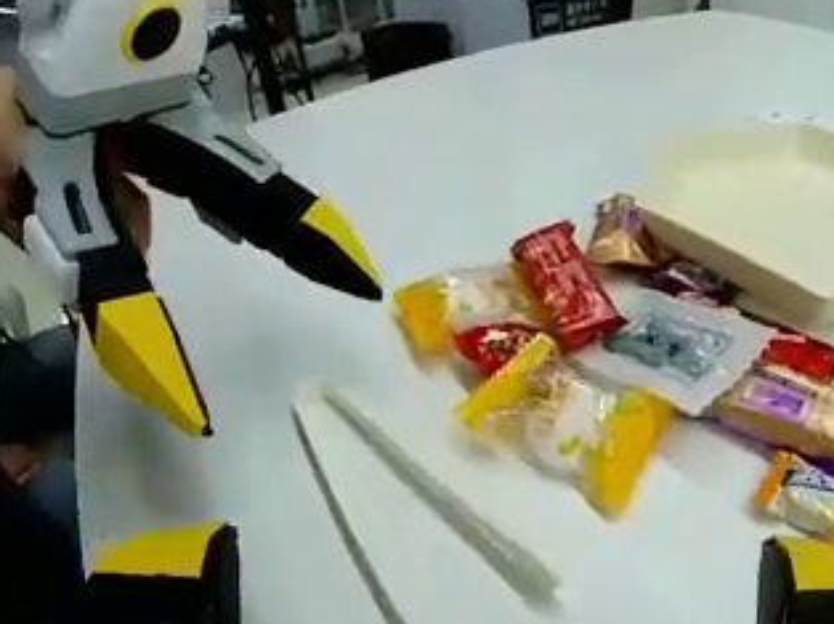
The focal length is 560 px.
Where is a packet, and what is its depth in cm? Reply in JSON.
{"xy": [583, 431], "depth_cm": 18.9}
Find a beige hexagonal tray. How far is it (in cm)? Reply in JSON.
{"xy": [832, 227], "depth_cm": 29.9}
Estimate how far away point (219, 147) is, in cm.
21.1
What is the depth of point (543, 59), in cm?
72.9
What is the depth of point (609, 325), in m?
0.237
